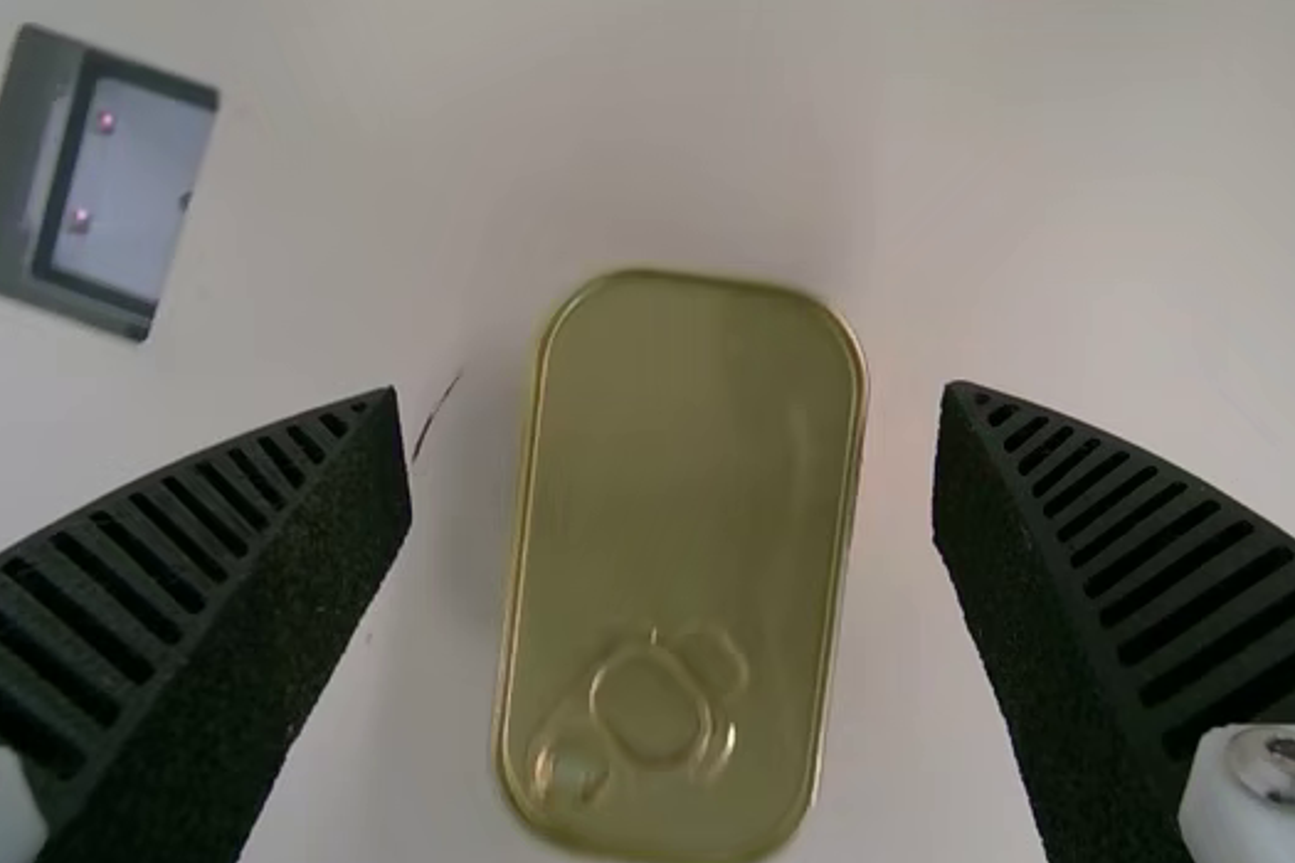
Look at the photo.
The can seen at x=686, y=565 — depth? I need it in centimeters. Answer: 20.5 centimeters.
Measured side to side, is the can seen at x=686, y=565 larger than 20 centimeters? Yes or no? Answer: No.
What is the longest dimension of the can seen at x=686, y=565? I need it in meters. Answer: 0.127 meters.
